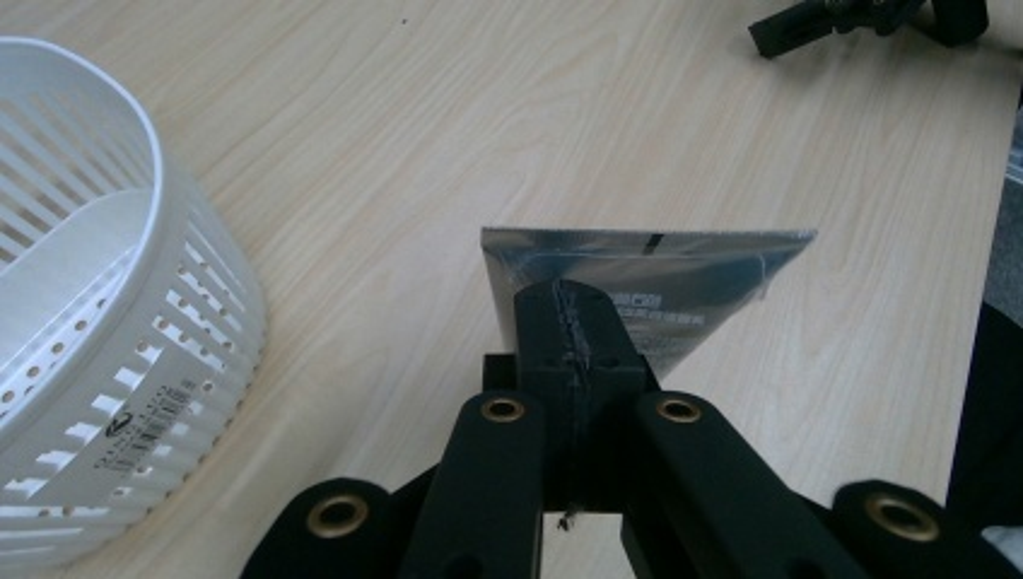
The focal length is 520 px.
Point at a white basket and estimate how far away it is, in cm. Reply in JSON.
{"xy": [133, 317], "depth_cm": 13.4}
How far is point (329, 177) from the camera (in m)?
0.268
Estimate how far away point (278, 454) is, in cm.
20.9
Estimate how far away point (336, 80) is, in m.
0.297
